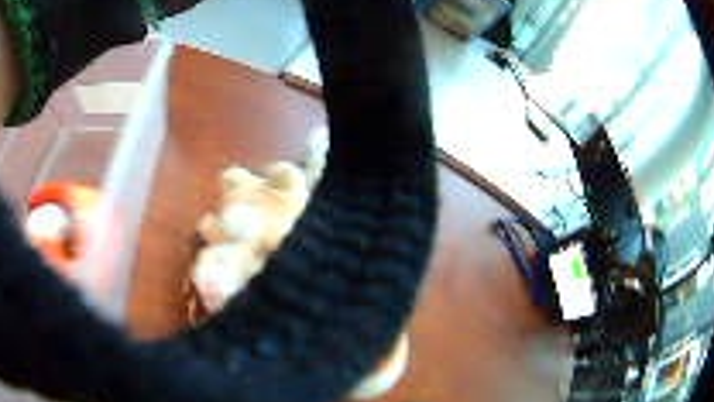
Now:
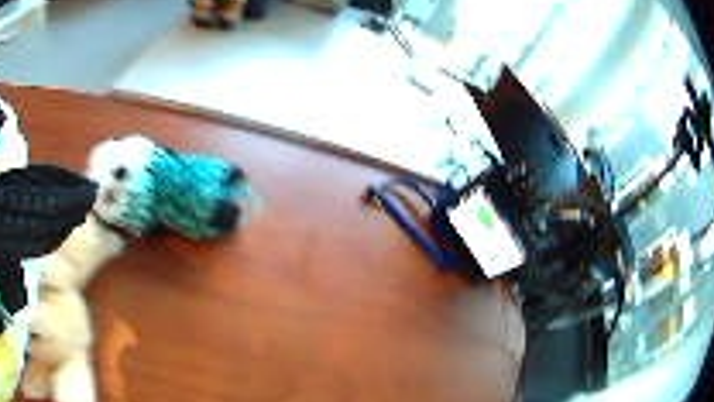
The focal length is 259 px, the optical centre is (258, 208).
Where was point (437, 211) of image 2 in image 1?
[542, 253]
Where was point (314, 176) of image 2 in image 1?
[458, 199]
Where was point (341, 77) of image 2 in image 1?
[480, 109]
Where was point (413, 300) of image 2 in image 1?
[512, 325]
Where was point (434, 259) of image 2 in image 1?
[531, 294]
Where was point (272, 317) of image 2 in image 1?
[415, 315]
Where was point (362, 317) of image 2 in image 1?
[477, 330]
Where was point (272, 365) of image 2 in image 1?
[407, 357]
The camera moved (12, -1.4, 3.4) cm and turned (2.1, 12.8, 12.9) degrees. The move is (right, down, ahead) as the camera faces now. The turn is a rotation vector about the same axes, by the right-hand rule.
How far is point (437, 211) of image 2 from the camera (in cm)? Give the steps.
Same point in image 1: (542, 253)
Lens distortion: too large to triangulate
Estimated depth ≈ 30.6 cm
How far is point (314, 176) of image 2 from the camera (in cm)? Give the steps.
Same point in image 1: (458, 199)
Lens distortion: too large to triangulate
Estimated depth ≈ 31.1 cm
